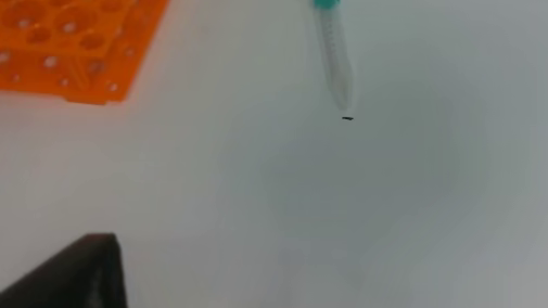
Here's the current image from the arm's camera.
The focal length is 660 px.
**Question:** Is the rack near (76, 10) rightward of where the gripper currently is?
[A] No
[B] Yes
**Answer:** [A]

**Question:** What's the approach-axis offset to the rack near (76, 10) from the fingertips?
[A] 35.1cm
[B] 107.7cm
[C] 61.5cm
[D] 20.0cm
**Answer:** [A]

